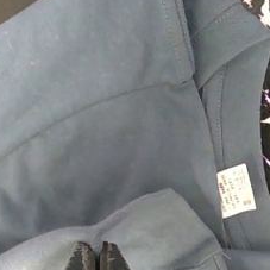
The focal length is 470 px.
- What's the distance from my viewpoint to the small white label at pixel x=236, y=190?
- Depth: 0.26 m.
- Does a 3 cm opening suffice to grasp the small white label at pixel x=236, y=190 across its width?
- Yep
